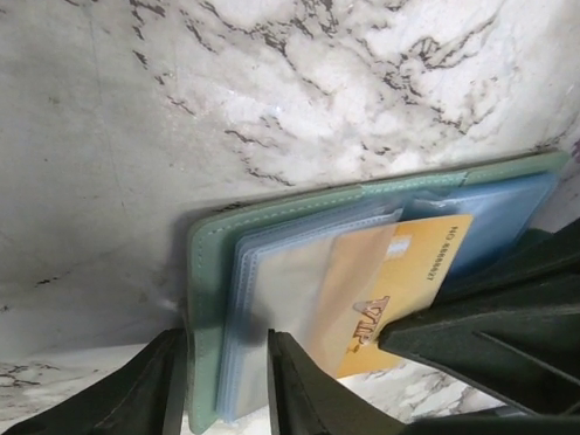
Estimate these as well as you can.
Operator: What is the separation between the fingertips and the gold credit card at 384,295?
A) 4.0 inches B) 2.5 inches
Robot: B) 2.5 inches
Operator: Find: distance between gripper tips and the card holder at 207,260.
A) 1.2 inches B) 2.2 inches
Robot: A) 1.2 inches
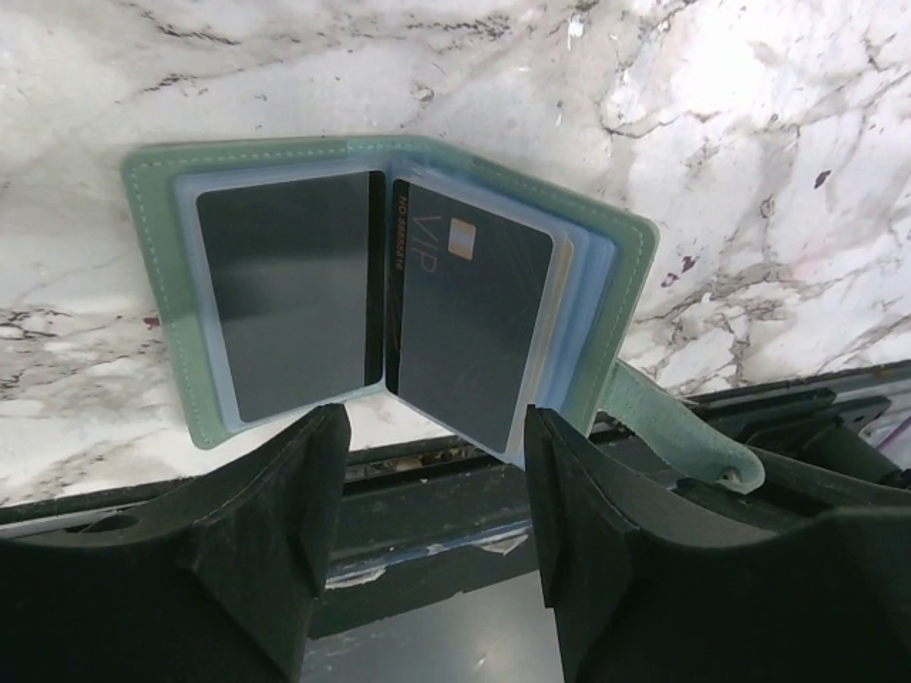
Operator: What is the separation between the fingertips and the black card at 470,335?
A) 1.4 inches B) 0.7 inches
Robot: A) 1.4 inches
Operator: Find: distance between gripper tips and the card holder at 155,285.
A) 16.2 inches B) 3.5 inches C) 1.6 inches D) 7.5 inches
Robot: B) 3.5 inches
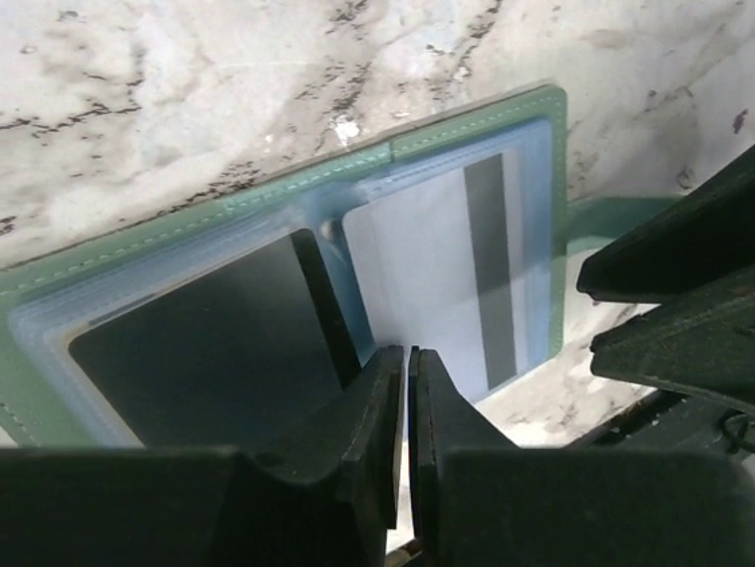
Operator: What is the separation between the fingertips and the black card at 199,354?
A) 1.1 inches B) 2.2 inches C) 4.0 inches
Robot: B) 2.2 inches
